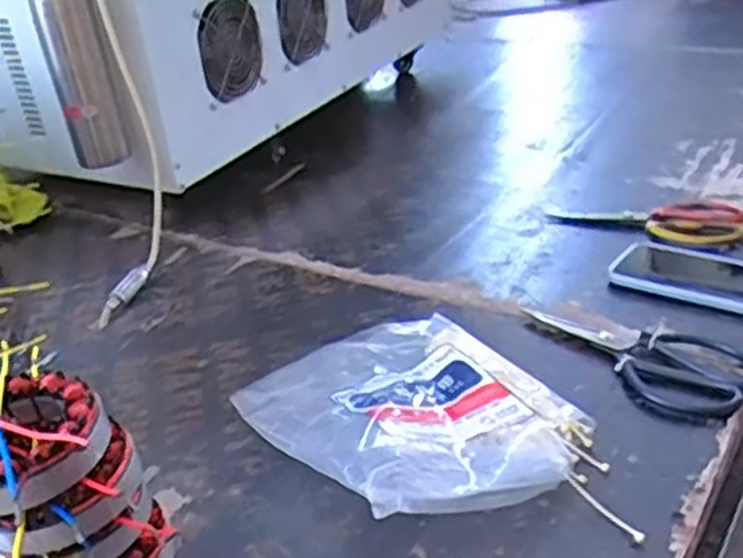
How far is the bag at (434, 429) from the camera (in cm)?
60.7
